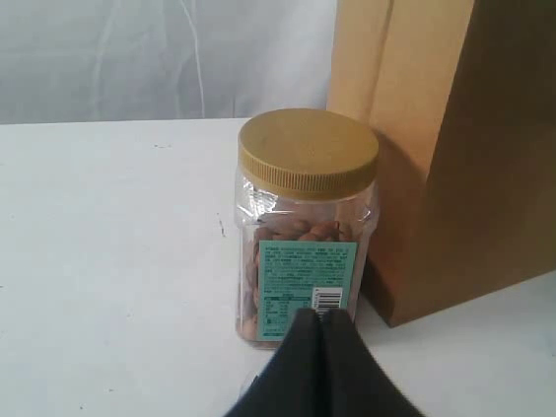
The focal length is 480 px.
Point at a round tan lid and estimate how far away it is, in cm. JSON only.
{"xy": [299, 153], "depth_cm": 27.7}
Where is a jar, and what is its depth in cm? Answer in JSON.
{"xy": [306, 199], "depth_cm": 27.0}
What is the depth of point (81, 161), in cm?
56.2
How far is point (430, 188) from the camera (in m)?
0.31
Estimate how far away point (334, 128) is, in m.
0.31
